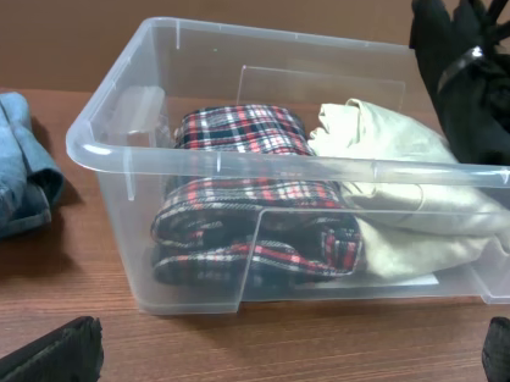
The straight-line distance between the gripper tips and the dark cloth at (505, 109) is 262 millimeters.
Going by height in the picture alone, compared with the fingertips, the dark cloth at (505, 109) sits higher.
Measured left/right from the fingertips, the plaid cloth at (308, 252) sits 8 millimeters to the right.
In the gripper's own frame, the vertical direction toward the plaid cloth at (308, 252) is down.
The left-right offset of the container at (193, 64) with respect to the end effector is 109 millimeters to the left.
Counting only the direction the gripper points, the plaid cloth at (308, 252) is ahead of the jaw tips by 140 millimeters.
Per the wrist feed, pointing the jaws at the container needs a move up.
